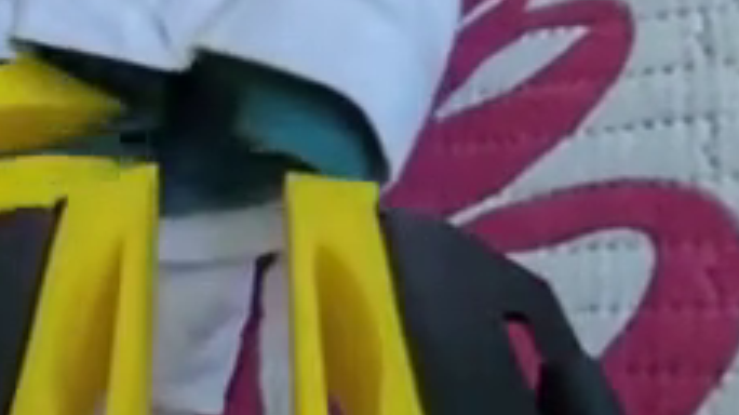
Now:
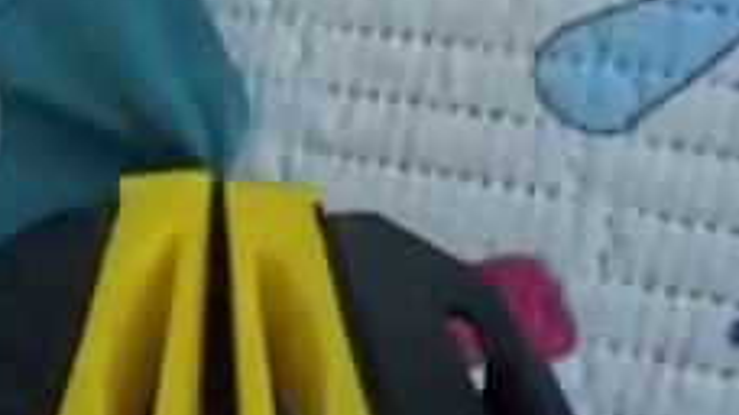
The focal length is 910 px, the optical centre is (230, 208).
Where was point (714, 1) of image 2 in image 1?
out of view
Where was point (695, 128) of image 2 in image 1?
out of view
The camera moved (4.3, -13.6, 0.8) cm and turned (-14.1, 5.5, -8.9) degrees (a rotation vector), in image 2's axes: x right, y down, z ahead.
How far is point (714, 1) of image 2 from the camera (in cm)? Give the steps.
Same point in image 1: out of view, so can't triangulate
Estimated depth ≈ 15.6 cm
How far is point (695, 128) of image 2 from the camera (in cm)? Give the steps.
Same point in image 1: out of view, so can't triangulate
Estimated depth ≈ 15.8 cm
